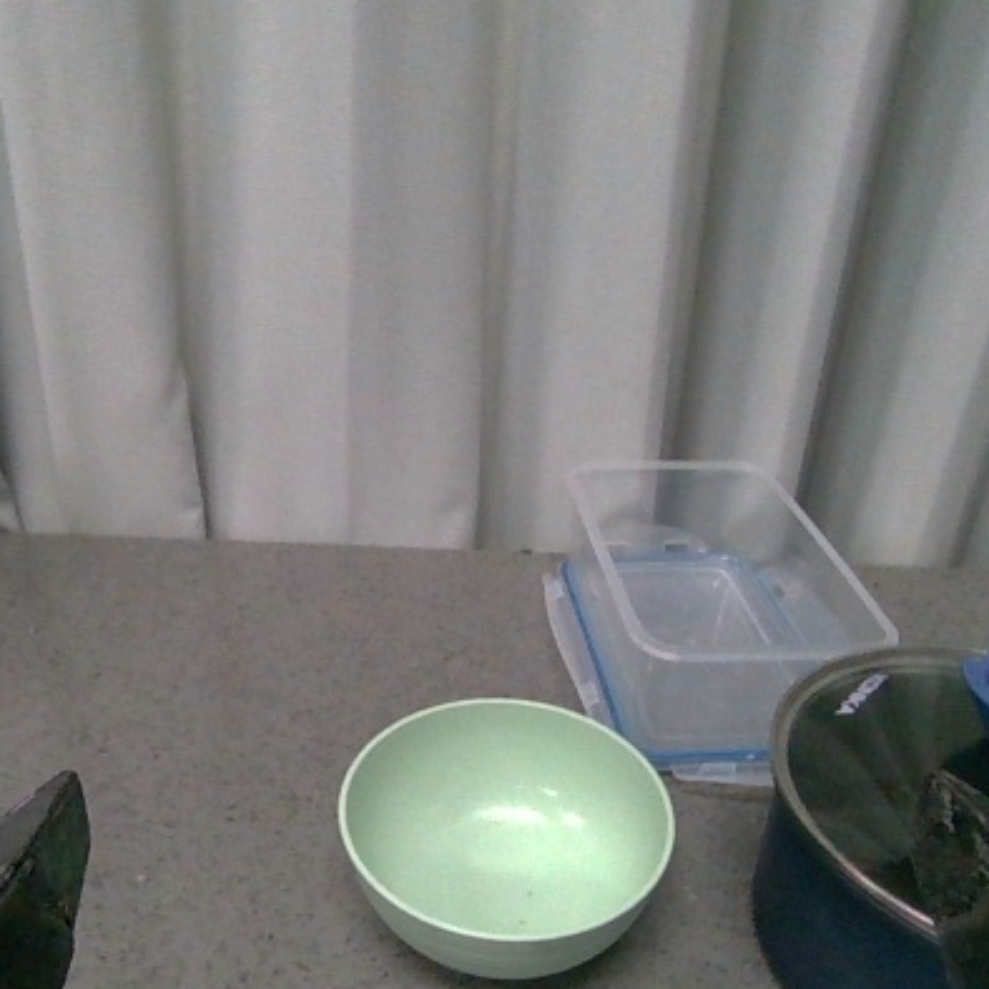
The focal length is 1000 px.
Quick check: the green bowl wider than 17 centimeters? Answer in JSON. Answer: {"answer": false}
